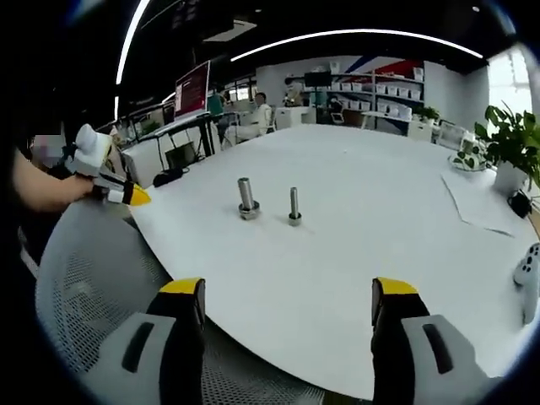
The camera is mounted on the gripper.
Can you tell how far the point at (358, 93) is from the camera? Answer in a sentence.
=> From the lens, the point at (358, 93) is about 403.2 cm away.
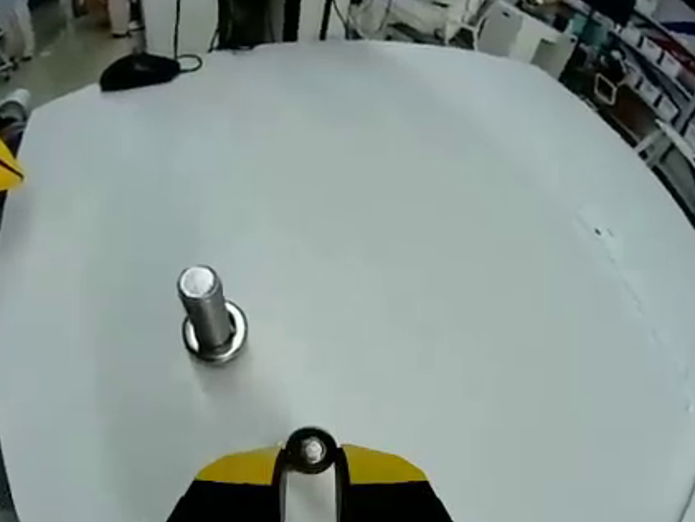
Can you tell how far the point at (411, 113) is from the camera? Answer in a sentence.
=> From the lens, the point at (411, 113) is about 38.4 cm away.
